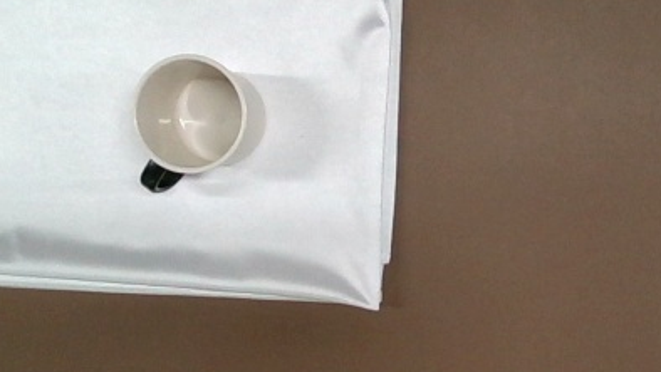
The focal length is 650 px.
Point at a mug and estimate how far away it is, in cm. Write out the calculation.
Pixel: (192, 106)
Edge pixels: (136, 123), (247, 123)
Span in pixels = 247 - 136 = 111 px
Real span ≈ 10.0 cm
Depth = focal length * real span / span in pixels = 650 * 10.0 / 111 = 58.6 cm
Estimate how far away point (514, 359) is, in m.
0.62
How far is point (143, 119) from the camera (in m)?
0.54
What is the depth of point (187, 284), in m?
0.61
